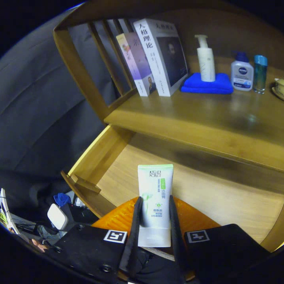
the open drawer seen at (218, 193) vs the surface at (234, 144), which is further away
The open drawer seen at (218, 193) is further away.
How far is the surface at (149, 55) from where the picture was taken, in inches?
The surface at (149, 55) sits about 9.1 inches away.
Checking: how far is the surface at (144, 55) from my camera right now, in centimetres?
The depth is 26.5 centimetres.
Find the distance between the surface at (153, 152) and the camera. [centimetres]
35.8 centimetres from the camera.
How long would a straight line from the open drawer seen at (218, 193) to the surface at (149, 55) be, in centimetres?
Around 38.1 centimetres.
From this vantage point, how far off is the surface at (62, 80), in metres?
0.544 metres, roughly.
